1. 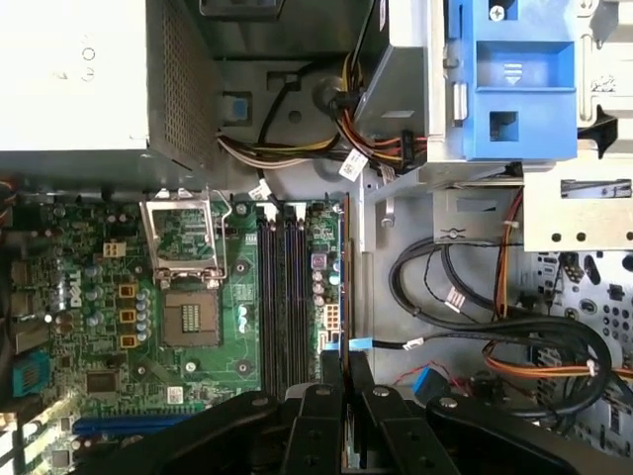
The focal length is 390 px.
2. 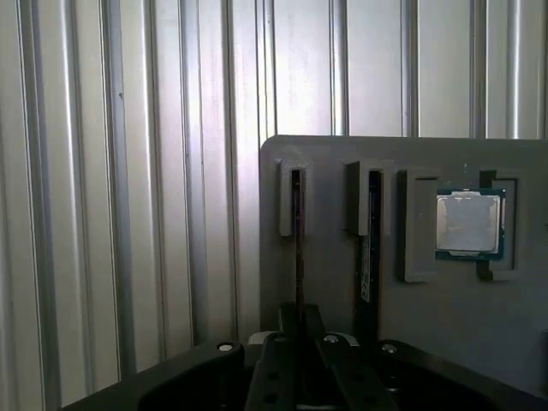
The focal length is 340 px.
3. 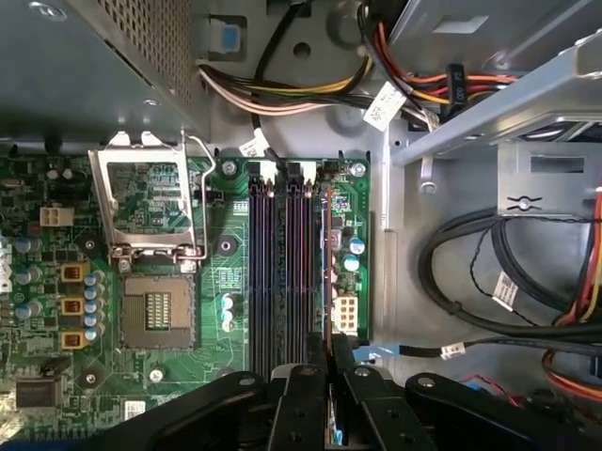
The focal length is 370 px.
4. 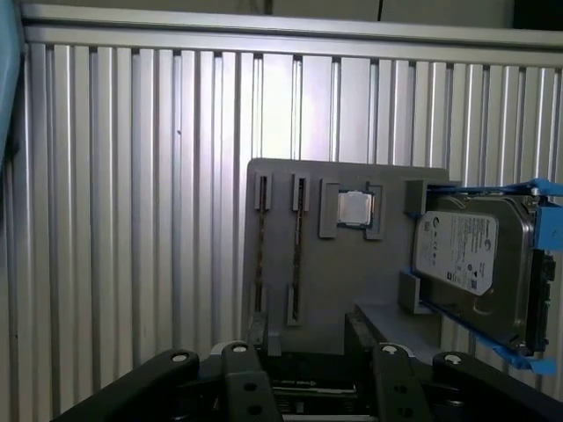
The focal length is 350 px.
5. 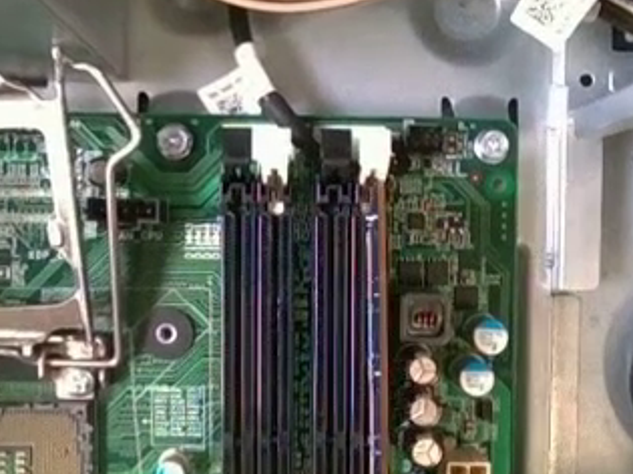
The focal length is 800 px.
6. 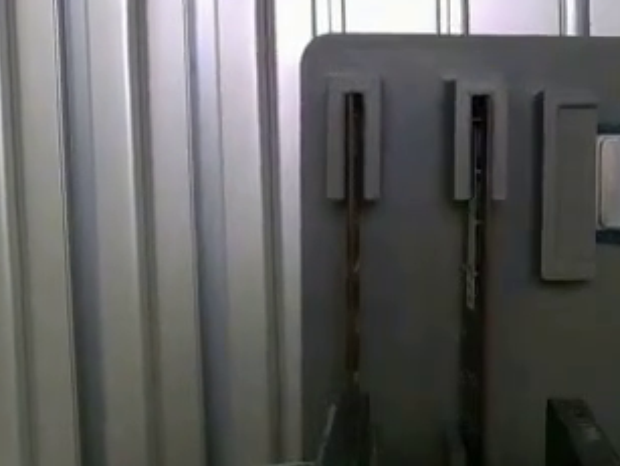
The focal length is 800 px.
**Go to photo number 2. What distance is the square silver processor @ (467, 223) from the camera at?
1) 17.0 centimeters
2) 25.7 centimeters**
1

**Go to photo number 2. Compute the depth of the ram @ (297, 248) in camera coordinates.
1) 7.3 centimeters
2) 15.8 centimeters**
2

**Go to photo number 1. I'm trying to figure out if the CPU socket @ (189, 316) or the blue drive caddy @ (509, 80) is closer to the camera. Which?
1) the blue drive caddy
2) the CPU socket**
1

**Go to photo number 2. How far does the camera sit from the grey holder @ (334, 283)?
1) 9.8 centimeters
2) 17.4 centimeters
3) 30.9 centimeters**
2

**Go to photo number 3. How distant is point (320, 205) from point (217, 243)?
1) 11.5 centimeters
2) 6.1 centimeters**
2

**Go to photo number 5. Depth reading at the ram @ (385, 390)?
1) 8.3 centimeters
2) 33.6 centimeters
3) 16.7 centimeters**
3

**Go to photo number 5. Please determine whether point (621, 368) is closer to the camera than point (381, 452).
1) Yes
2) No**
2

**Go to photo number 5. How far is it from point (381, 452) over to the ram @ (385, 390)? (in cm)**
1.3 centimeters.

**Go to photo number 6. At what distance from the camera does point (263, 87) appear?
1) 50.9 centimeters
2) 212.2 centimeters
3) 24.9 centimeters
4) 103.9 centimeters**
3

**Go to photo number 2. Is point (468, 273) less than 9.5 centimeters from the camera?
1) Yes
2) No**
2

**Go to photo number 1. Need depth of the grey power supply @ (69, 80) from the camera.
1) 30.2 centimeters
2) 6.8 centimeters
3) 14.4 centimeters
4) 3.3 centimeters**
3

